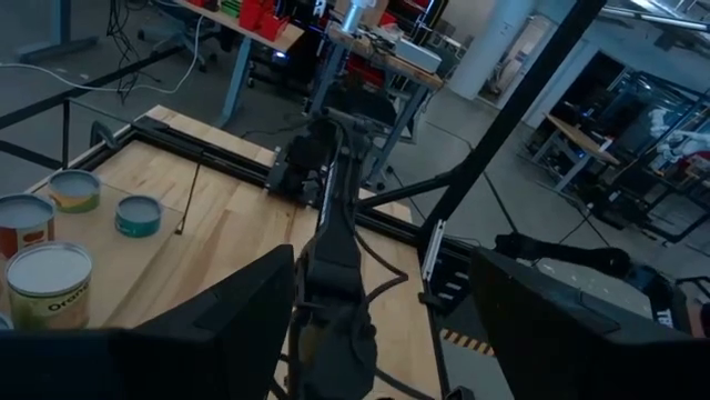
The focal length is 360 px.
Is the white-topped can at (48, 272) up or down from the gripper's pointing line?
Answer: down
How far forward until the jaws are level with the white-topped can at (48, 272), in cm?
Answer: 21.3
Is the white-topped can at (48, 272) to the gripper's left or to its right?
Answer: left
